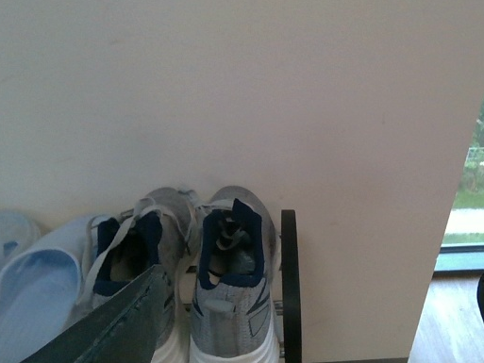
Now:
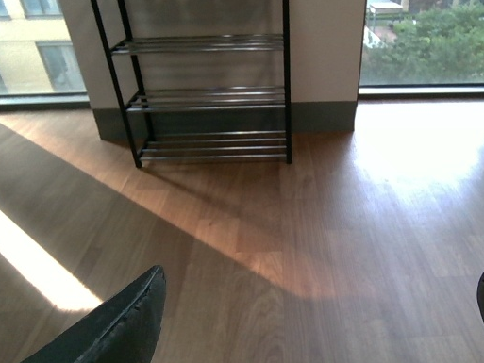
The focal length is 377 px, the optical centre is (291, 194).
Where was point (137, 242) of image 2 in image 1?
hidden
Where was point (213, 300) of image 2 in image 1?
hidden
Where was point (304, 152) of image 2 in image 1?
hidden
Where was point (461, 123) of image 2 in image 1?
hidden
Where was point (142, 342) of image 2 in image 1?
on the gripper
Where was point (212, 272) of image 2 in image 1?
hidden
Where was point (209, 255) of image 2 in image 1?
hidden
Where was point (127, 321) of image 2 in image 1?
on the gripper
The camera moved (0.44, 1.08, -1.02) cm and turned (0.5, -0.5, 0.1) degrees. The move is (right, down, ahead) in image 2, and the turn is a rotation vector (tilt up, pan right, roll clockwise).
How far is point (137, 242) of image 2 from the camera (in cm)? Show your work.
Match in image 1: hidden, so can't triangulate
Depth: about 89.1 cm
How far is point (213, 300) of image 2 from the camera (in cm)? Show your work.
Match in image 1: hidden, so can't triangulate
Depth: about 74.8 cm
